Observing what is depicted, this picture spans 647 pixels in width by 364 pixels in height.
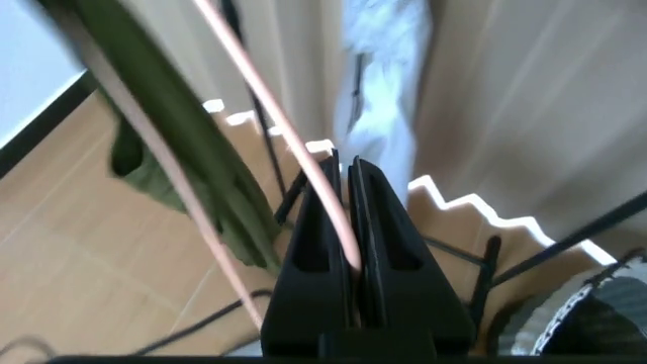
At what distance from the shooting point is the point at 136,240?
1.231m

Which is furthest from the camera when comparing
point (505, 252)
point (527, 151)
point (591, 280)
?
point (505, 252)

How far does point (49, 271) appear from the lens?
1.198 metres

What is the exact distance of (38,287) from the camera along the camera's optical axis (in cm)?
117.4

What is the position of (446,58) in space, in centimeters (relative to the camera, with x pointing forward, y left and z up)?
(72.4, -27.9, 28.4)

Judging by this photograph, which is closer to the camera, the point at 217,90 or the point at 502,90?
the point at 502,90

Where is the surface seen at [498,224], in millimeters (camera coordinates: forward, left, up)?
(1148, -628, -142)

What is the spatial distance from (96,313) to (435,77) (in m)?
1.317

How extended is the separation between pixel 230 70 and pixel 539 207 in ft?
3.673

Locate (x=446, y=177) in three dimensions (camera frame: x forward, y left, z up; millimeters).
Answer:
(1107, -424, 25)

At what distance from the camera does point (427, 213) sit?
1.203m

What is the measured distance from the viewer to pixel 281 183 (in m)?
1.259

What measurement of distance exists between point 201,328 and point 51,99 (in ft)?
4.640

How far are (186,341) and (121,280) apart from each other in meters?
0.341

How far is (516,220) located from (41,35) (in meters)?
2.117

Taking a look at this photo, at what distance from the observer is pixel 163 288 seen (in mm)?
1146

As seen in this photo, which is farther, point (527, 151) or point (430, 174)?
point (430, 174)

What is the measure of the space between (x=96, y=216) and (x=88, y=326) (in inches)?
16.07

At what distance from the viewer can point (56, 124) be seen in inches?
60.69

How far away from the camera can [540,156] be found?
2.782ft

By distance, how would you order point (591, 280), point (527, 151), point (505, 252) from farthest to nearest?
point (505, 252) > point (527, 151) > point (591, 280)

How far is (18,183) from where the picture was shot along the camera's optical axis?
136.4cm
